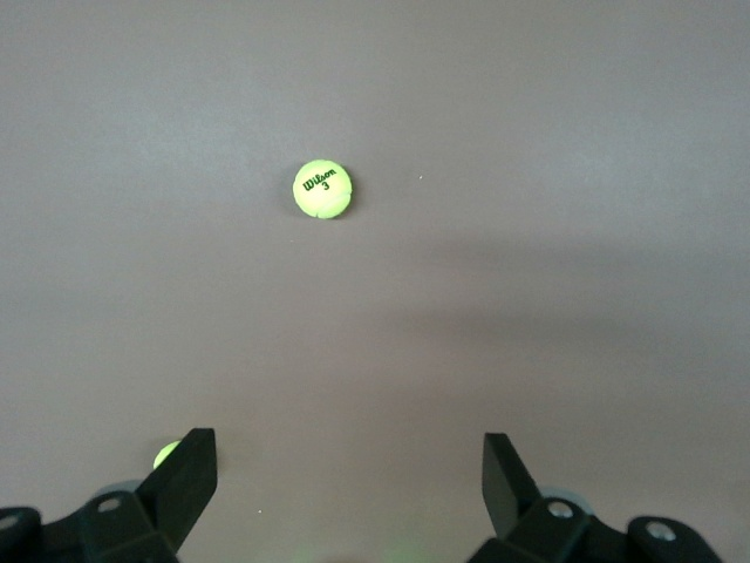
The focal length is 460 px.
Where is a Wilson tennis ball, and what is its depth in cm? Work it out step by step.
Location: (321, 188)
Opposite edges: (322, 160), (322, 218)
Span in pixels = 218 - 160 = 58 px
True span ~ 6.7 cm
Depth = focal length * true span / span in pixels = 460 * 6.7 / 58 = 53.1 cm
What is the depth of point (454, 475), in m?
0.662
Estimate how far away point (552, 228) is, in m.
0.594
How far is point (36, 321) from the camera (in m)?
0.602
